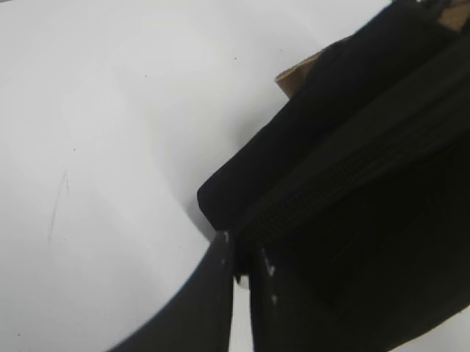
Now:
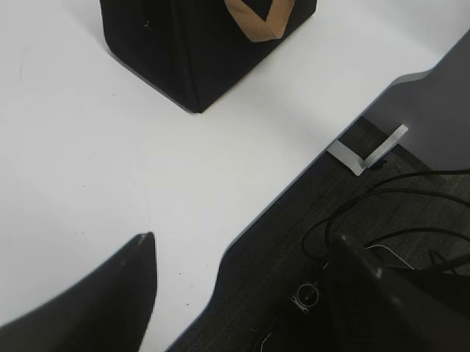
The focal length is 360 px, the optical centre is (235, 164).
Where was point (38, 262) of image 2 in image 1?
out of view
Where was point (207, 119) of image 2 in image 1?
out of view
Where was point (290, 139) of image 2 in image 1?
out of view
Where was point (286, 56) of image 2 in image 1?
out of view
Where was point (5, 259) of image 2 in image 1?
out of view
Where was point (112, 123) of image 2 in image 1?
out of view
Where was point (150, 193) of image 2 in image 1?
out of view
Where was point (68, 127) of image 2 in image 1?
out of view
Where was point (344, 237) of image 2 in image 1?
on the gripper
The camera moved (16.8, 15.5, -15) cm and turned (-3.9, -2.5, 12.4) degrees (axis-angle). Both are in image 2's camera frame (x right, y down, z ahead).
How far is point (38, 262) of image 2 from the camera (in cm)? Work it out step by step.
Match in image 1: out of view, so can't triangulate
Depth by eye ≈ 29.7 cm
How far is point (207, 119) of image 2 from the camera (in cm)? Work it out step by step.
Match in image 1: out of view, so can't triangulate
Depth by eye ≈ 37.8 cm
